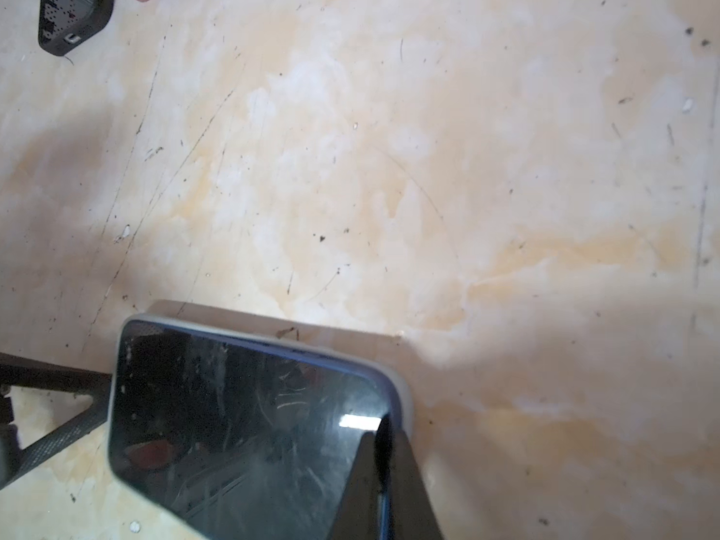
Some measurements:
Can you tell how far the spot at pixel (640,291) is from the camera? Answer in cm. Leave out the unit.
8.6
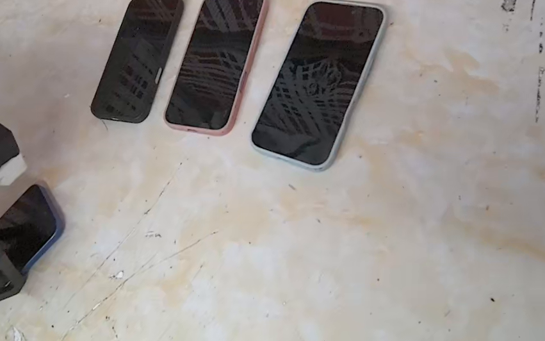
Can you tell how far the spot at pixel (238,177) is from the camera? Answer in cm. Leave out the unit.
38.0
